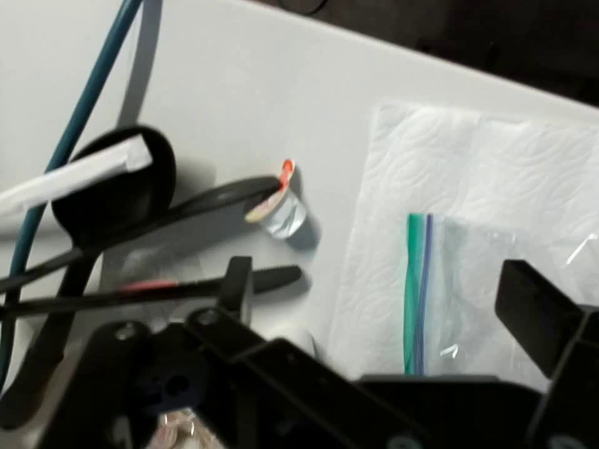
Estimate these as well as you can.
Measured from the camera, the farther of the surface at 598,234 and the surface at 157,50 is the surface at 598,234.
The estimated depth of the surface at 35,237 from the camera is 310mm.
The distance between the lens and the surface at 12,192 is 264mm.
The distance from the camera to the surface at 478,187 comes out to 294mm.
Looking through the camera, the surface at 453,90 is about 271mm away.
